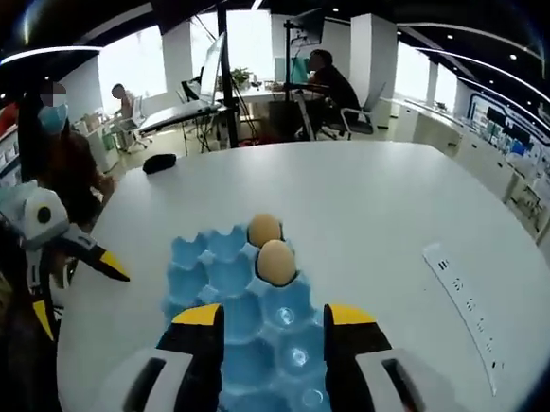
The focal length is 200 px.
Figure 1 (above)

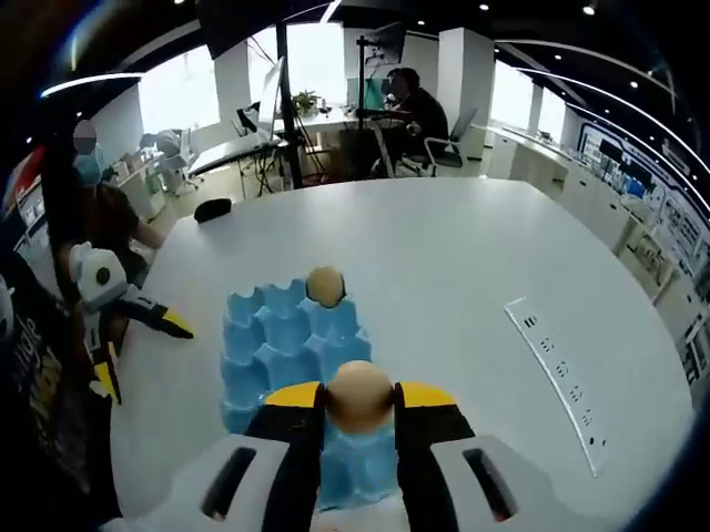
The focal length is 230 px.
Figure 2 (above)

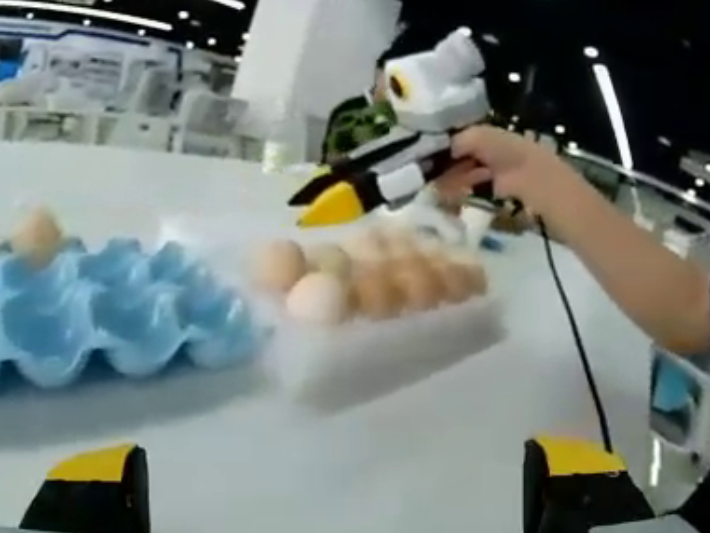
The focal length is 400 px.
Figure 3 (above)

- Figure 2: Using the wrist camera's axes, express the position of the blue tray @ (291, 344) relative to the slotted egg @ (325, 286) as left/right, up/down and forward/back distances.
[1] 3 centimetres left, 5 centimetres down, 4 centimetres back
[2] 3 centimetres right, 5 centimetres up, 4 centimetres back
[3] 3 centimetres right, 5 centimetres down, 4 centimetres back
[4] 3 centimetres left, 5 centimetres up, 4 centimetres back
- [1]
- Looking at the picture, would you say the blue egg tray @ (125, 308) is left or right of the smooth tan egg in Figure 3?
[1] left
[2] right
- [1]
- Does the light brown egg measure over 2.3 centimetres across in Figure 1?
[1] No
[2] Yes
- [2]
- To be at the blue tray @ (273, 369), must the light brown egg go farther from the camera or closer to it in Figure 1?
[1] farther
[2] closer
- [2]
